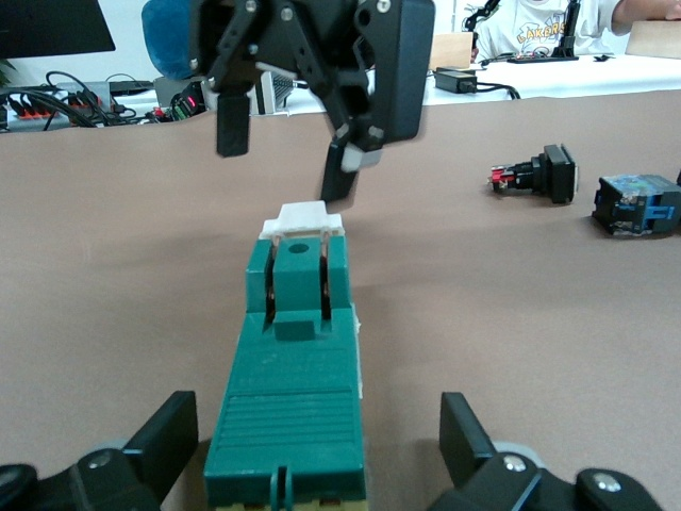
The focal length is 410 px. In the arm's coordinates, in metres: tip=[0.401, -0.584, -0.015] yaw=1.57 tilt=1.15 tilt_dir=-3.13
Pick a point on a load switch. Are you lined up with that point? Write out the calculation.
Load switch: pixel (289, 395)
Going straight down, the gripper lands at: (317, 416)
Offset right in the image ≈ -0.004 m
Offset up in the image ≈ -0.022 m, after correcting for the viewing angle (in raw pixels, the point is above the landing spot)
Image right, in the arm's axes = (cos(yaw), sin(yaw)) = (cos(1.57), sin(1.57)) = (0.001, 1.000)
Image up, in the arm's axes = (-sin(yaw), cos(yaw)) = (-1.000, 0.001)
Move = offset right · image right + offset up · image up = -0.004 · (0.001, 1.000) + (-0.022) · (-1.000, 0.001) = (0.022, -0.004) m
Target = tip + move = (0.401, -0.584) + (0.022, -0.004) = (0.423, -0.588) m
Length of the move = √(0.022² + (-0.004)²) = 0.022 m
Lined up (within 0.02 m)? 0.022 ≥ 0.02, so no
